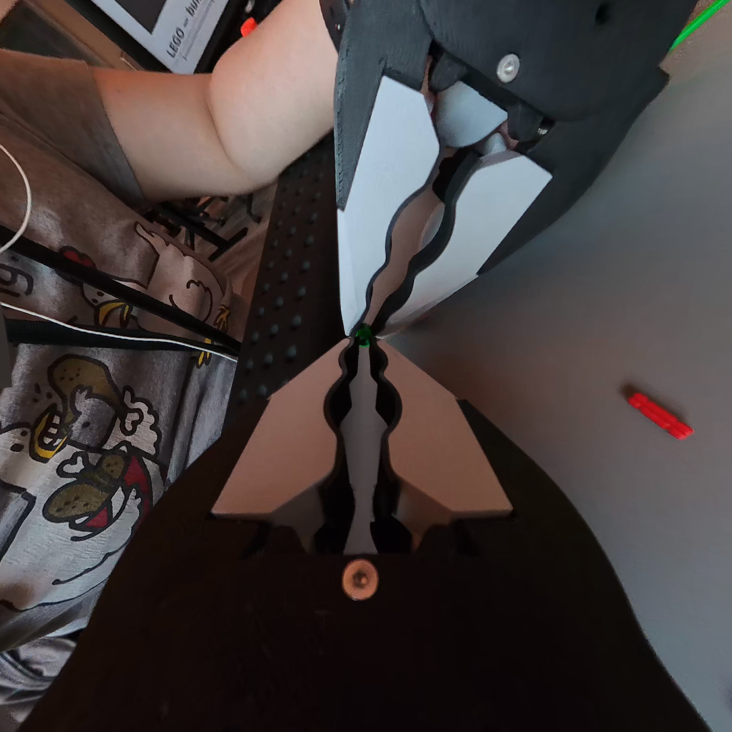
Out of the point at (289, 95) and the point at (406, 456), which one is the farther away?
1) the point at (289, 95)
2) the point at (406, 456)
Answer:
1)
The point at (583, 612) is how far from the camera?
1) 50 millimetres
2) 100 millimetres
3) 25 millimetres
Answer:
1)
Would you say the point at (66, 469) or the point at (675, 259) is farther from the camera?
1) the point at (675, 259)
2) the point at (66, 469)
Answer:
2)
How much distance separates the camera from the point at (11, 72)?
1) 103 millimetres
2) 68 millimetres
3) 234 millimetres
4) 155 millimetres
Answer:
3)
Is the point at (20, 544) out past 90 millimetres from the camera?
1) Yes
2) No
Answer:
1)
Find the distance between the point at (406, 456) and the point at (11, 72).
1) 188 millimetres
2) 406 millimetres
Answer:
2)
